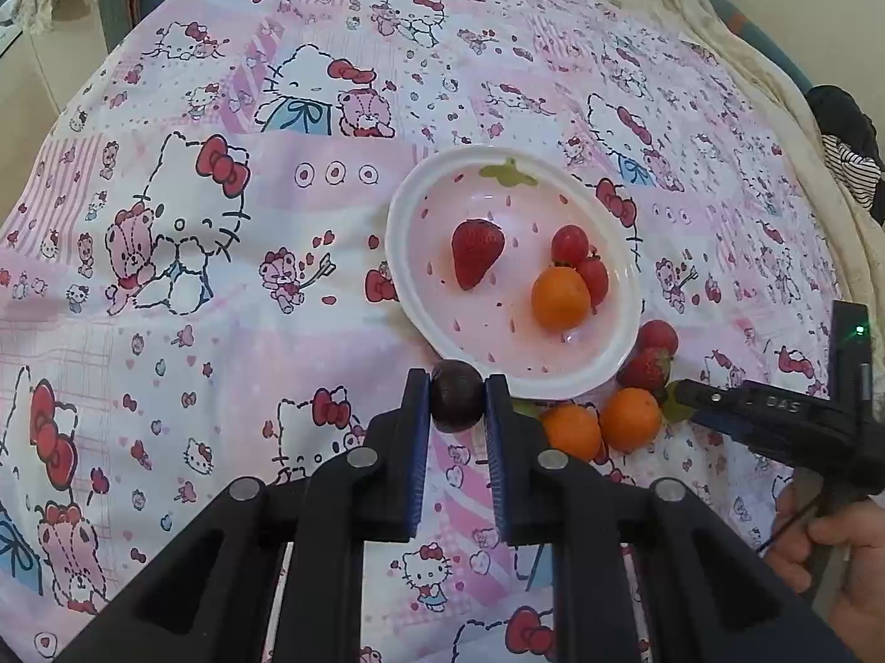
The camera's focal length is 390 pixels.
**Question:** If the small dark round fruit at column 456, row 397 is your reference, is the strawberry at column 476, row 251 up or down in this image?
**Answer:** up

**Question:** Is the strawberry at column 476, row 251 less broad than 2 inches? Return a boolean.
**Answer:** true

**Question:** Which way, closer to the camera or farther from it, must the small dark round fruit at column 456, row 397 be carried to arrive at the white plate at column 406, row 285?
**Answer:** farther

